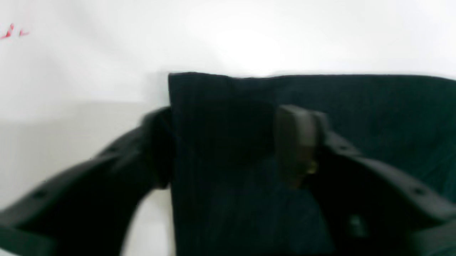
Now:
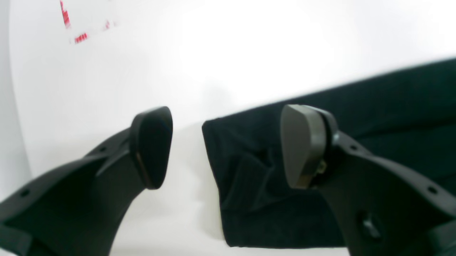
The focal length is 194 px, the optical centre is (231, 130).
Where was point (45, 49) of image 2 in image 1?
out of view
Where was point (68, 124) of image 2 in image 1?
out of view
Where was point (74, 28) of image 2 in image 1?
out of view
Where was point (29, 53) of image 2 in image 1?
out of view
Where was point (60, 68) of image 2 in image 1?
out of view
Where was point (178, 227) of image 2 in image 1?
out of view
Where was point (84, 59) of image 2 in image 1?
out of view
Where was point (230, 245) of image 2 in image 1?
out of view
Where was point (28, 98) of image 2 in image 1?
out of view
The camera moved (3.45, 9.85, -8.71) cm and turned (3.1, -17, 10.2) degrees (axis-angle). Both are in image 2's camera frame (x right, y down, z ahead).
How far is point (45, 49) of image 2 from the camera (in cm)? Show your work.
Same point in image 1: out of view, so can't triangulate
Depth ≈ 28.7 cm
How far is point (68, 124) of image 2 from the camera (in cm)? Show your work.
Same point in image 1: out of view, so can't triangulate
Depth ≈ 28.2 cm
